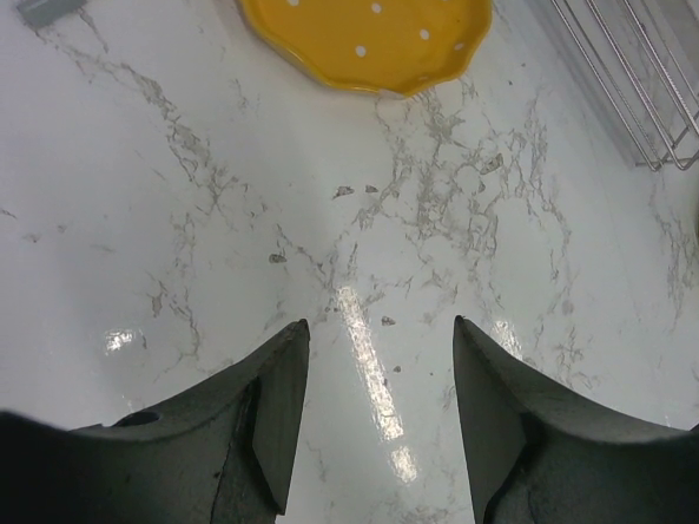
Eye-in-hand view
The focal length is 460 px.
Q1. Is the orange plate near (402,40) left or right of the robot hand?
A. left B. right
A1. B

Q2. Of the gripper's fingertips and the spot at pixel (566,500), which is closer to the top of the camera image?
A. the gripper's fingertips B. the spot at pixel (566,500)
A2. A

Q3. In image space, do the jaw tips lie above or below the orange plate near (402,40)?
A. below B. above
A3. A

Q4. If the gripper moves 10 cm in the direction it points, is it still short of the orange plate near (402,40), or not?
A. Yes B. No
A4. A

